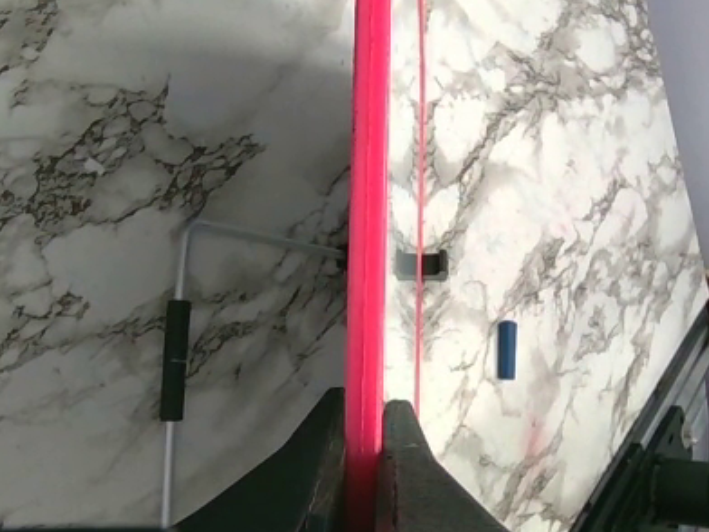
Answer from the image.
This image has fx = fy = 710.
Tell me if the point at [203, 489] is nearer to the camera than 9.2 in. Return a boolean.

false

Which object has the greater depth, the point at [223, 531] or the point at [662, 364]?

Looks like the point at [662, 364].

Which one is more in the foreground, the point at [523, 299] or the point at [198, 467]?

That would be the point at [198, 467].

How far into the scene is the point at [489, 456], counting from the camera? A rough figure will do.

Estimated at 19 in.

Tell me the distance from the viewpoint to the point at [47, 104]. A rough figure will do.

12 in or so.

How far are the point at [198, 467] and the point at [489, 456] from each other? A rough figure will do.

Roughly 9 in.

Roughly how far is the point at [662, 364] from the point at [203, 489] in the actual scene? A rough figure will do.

Around 22 in.

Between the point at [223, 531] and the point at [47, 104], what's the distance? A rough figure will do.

Roughly 10 in.

